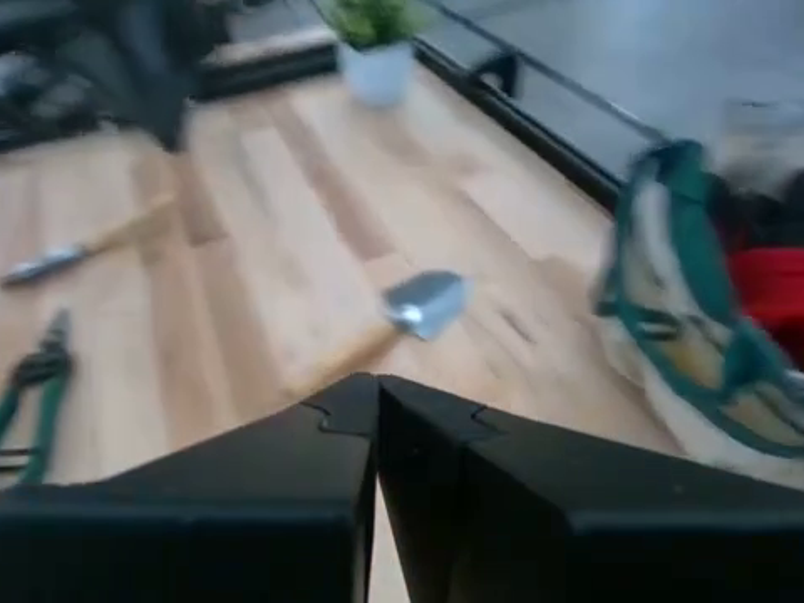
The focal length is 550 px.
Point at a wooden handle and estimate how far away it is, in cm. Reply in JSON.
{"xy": [381, 337], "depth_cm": 39.7}
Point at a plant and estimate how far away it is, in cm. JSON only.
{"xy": [365, 30], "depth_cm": 57.5}
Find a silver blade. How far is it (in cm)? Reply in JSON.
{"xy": [426, 302], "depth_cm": 41.5}
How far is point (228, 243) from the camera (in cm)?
49.6
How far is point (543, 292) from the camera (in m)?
0.418
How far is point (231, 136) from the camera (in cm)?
63.6
